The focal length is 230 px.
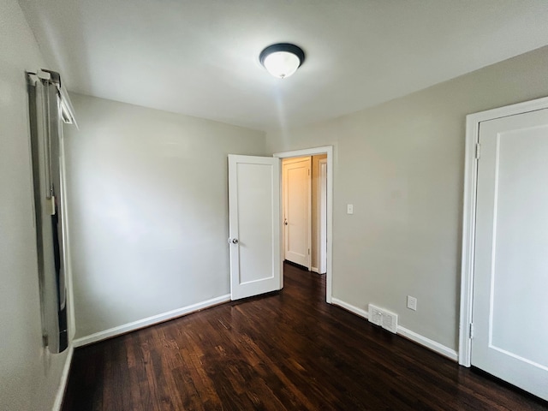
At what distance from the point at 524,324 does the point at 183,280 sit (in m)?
3.14

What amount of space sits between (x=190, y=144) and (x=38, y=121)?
166cm

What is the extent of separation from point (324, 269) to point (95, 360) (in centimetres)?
335

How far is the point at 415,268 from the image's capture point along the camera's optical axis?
226 cm

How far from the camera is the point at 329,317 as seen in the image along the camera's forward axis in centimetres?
276

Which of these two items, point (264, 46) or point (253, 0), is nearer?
point (253, 0)

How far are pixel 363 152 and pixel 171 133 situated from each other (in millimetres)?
2225

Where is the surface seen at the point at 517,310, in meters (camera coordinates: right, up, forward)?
(1.77, -0.76, 1.70)

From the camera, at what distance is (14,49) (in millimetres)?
1099

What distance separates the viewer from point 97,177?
2287mm

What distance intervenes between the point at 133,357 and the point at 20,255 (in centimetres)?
157

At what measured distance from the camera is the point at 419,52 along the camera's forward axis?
1.58m

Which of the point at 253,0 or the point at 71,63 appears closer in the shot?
the point at 253,0

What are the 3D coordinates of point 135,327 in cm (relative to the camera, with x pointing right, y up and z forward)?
(-151, -133, 255)

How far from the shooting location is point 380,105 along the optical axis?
2.48 m

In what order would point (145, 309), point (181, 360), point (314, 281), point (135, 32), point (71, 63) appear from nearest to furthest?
point (135, 32)
point (71, 63)
point (181, 360)
point (145, 309)
point (314, 281)

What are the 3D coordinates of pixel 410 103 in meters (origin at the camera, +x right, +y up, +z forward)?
(1.31, 0.98, 2.24)

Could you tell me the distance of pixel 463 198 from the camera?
192 cm

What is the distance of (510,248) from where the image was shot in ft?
5.62

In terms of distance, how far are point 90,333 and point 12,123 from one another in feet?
7.10

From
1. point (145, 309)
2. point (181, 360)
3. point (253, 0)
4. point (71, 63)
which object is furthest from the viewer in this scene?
point (145, 309)

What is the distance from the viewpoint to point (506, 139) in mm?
1705

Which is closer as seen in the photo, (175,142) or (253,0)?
(253,0)
